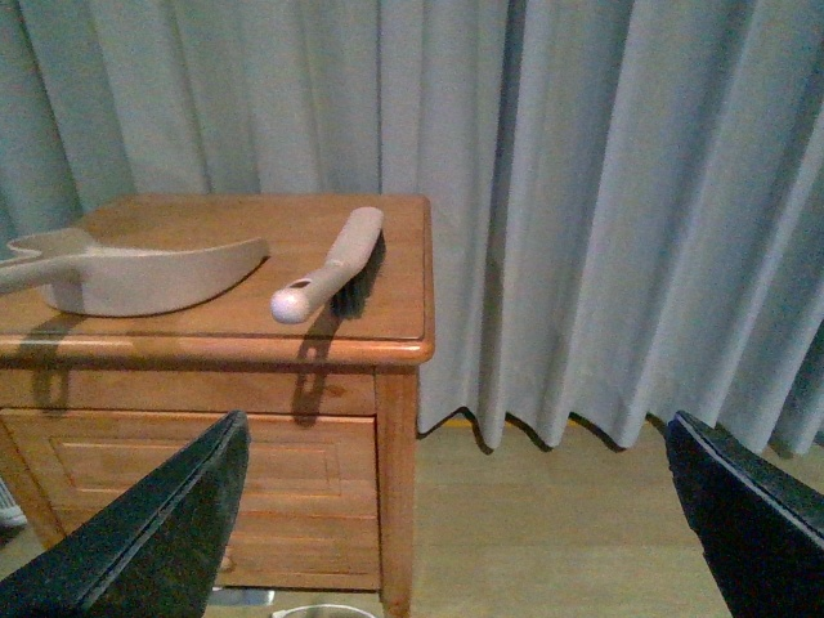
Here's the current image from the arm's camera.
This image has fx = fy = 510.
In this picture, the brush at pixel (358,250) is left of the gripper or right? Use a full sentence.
Measured against the claw, the brush at pixel (358,250) lies left.
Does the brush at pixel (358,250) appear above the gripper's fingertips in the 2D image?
Yes.
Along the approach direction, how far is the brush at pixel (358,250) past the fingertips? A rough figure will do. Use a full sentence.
Depth-wise, along the approach, the brush at pixel (358,250) lies in front of the fingers by 36 cm.
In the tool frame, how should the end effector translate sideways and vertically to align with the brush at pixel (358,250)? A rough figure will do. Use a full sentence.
The alignment correction needed for the brush at pixel (358,250) in the tool frame is 6 cm to the left and 11 cm down.
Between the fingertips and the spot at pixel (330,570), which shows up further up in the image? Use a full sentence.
The fingertips are further up in the image.
